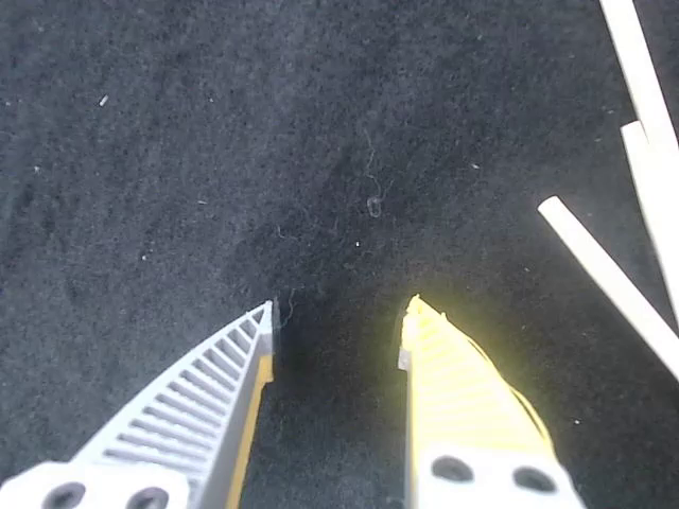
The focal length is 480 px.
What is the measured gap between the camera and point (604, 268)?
0.130 m

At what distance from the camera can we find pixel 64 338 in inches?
5.68

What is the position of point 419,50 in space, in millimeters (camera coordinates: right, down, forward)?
(23, -60, 141)

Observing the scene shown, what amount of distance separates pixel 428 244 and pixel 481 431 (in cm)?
6.3

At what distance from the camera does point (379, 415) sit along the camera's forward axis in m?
0.135

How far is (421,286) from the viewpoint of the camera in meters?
0.135

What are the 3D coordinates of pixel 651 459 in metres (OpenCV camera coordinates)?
(0.082, 0.054, 0.126)

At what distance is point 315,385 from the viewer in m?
0.137

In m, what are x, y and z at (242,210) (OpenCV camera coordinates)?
(-0.029, -0.013, 0.142)

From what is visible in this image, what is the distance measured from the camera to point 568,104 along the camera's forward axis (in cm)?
13.5

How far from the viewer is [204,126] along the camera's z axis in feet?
0.477

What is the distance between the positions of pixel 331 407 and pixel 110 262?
0.258 ft

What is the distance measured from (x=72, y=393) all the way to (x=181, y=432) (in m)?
0.074

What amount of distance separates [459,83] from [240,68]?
0.216 ft

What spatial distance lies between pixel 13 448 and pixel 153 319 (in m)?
0.058

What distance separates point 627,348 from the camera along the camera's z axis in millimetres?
129

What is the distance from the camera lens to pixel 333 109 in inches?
5.58

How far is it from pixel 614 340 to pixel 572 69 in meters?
0.077
